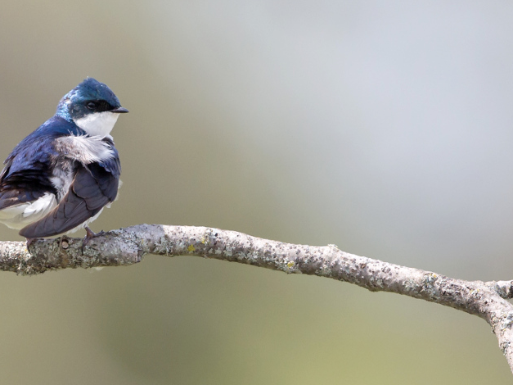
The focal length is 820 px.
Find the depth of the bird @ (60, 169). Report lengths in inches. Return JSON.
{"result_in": 16.1}
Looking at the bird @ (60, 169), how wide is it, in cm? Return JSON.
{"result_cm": 5.4}
